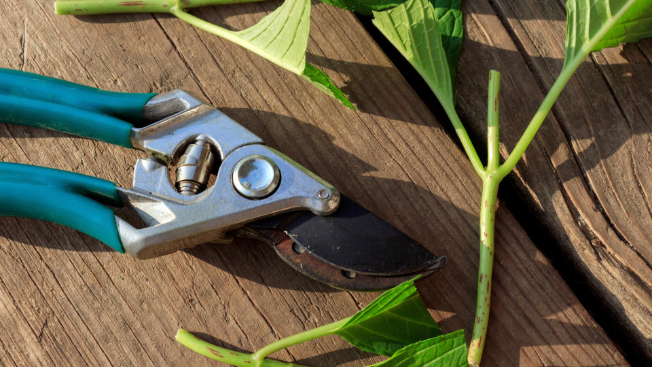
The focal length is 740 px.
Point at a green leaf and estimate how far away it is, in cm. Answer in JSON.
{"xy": [390, 321], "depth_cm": 23.0}
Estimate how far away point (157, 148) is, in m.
0.229
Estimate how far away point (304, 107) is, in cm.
25.2
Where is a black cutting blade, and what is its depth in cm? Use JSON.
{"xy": [346, 248], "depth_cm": 22.3}
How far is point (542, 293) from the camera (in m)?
0.244
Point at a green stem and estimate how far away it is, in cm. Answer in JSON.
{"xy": [538, 117], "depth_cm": 23.8}
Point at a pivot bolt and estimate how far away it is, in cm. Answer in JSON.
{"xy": [256, 177], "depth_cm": 22.6}
